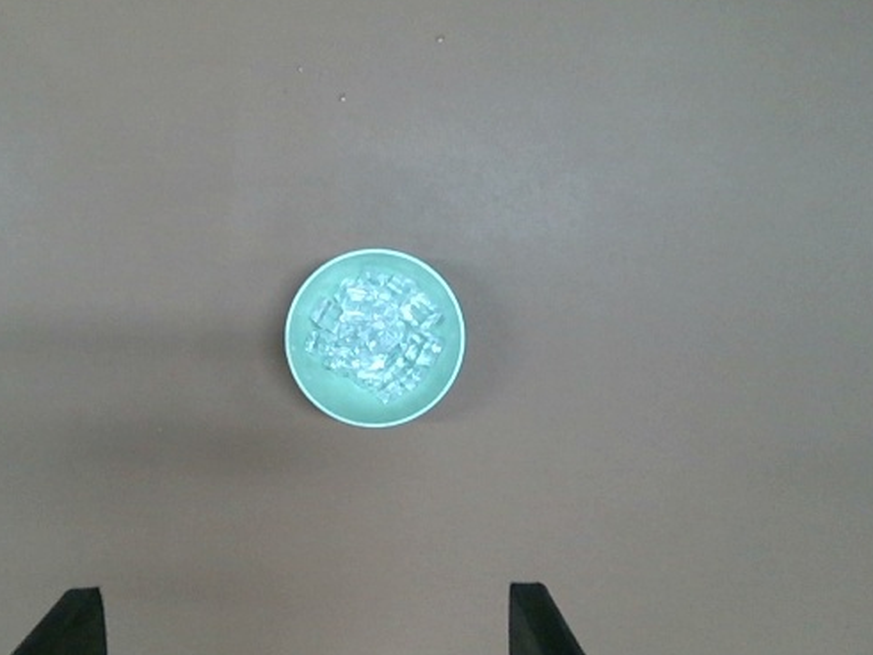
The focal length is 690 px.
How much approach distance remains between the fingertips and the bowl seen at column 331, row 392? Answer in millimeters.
Something like 385mm.

